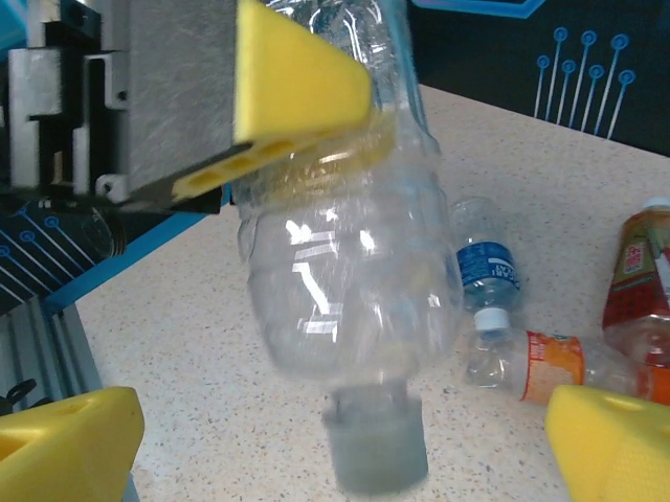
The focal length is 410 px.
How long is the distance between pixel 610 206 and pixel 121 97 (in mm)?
527

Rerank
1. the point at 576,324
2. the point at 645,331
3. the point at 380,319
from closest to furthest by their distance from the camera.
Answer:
the point at 380,319 < the point at 645,331 < the point at 576,324

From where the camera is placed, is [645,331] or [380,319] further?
[645,331]

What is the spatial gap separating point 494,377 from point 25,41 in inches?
24.92

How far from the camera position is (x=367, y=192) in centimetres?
12.3

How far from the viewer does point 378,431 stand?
0.130 m

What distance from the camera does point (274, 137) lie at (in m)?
0.103

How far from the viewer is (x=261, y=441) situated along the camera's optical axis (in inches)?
15.27

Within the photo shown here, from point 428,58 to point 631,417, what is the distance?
2.517ft

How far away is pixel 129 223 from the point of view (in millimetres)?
665

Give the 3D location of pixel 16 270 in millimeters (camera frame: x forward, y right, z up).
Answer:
(592, -468, -22)

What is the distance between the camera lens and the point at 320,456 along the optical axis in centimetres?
36.6

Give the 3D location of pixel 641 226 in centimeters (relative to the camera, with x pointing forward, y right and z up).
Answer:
(37.8, 28.4, 2.7)

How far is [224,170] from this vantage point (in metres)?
0.114

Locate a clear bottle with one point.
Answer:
(345,282)

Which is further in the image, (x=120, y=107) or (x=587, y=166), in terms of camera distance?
(x=587, y=166)

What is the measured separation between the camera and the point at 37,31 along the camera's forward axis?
0.377 ft

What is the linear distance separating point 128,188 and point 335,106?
6.0 centimetres
